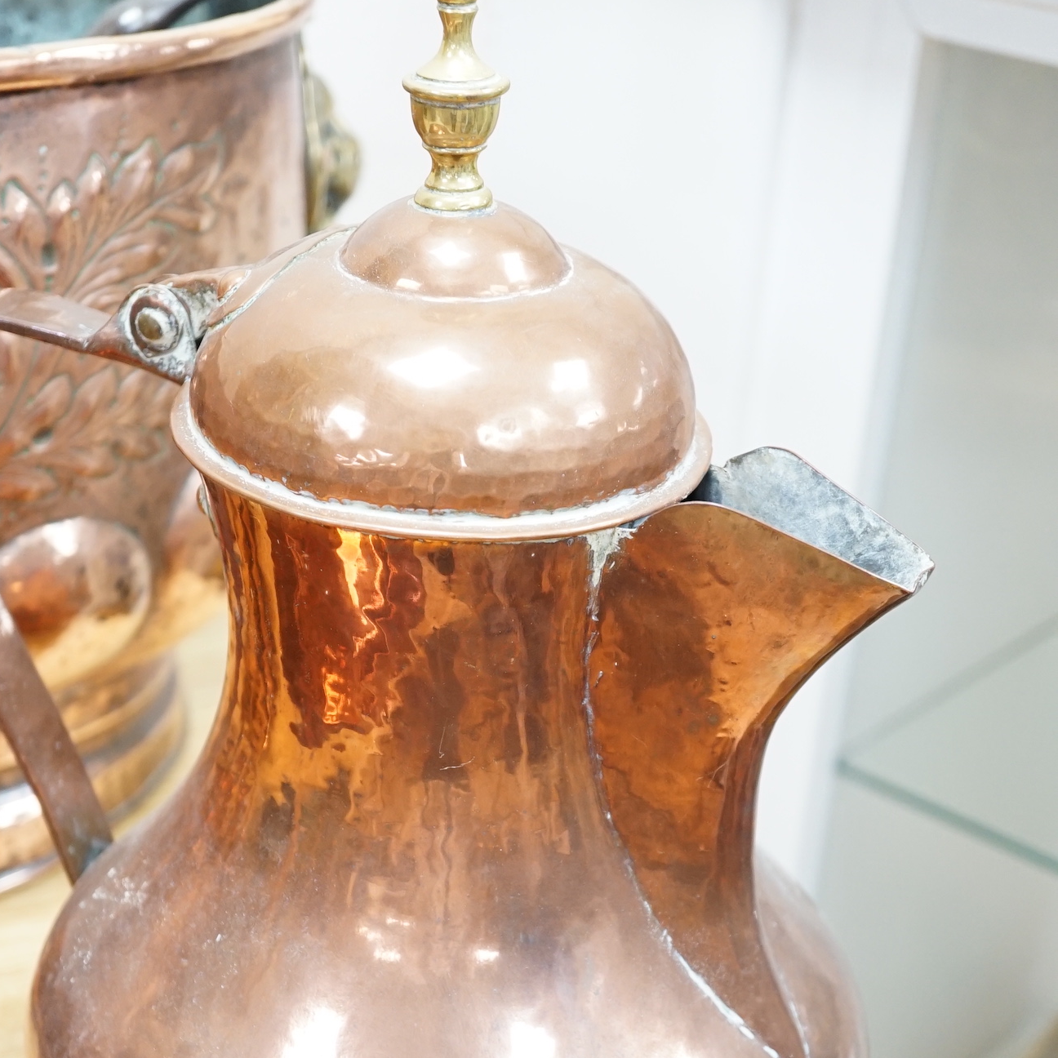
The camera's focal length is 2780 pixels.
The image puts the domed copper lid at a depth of 22.1 inches.
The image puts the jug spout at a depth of 23.3 inches.
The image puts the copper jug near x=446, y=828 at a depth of 23.5 inches.
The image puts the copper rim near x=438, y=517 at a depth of 22.0 inches.
